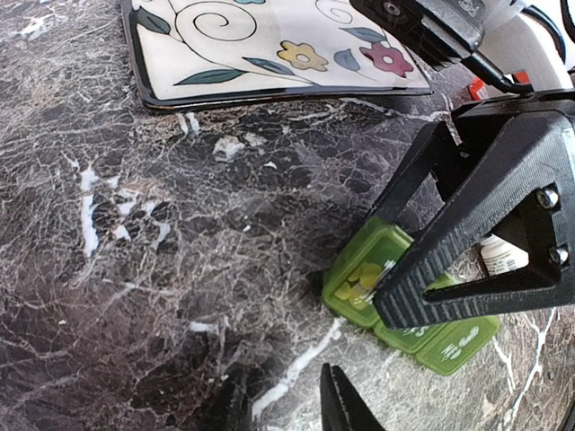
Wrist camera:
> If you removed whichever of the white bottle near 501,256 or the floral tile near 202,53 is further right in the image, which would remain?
the floral tile
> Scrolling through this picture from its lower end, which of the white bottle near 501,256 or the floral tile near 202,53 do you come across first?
the white bottle
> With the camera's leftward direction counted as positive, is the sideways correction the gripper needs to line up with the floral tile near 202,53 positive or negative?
positive
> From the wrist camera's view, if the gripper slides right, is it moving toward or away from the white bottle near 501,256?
toward
